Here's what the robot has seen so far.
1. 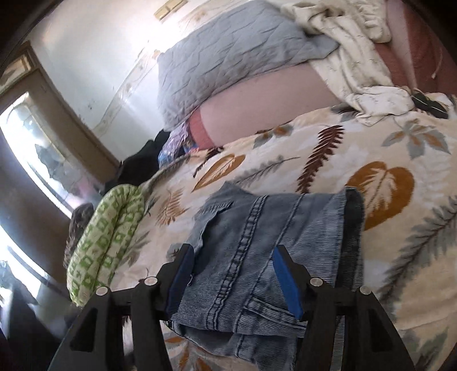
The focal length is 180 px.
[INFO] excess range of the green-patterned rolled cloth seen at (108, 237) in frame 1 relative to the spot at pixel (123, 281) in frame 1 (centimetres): 9.1
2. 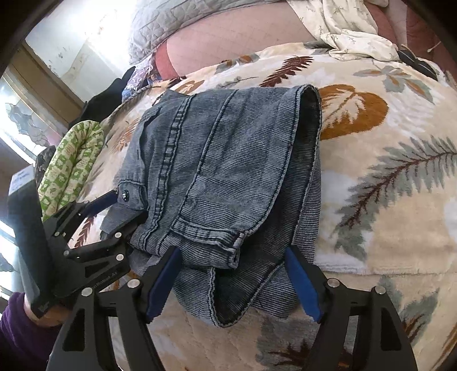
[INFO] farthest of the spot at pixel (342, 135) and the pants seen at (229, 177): spot at pixel (342, 135)
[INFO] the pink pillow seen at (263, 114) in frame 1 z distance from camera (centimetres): 46.6
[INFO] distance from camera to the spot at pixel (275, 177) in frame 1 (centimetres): 33.2
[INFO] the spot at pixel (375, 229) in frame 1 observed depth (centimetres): 16.2
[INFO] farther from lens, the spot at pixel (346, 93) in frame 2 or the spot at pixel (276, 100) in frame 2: spot at pixel (346, 93) in frame 2
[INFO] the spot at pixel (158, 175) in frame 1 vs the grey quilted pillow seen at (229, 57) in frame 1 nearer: grey quilted pillow seen at (229, 57) in frame 1
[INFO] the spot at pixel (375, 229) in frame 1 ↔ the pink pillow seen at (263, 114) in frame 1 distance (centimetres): 42.8
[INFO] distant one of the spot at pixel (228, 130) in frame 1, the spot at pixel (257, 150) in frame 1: spot at pixel (228, 130) in frame 1
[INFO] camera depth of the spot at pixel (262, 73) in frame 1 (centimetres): 40.7
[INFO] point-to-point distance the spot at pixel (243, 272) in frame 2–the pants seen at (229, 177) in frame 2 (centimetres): 6.7
